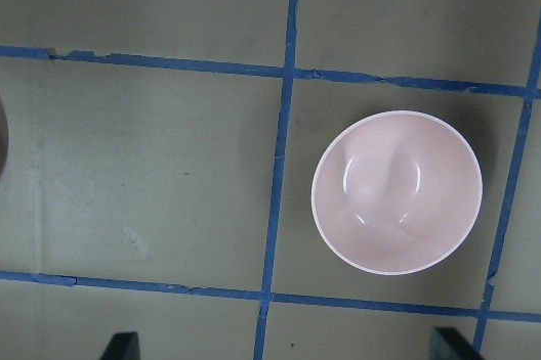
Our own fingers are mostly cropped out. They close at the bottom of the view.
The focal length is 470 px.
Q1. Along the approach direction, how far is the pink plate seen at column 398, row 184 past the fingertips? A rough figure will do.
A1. The forward offset of the pink plate seen at column 398, row 184 from the gripper's fingertips along the gripper's axis is 0.32 meters.

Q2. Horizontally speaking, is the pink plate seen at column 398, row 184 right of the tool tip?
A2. yes

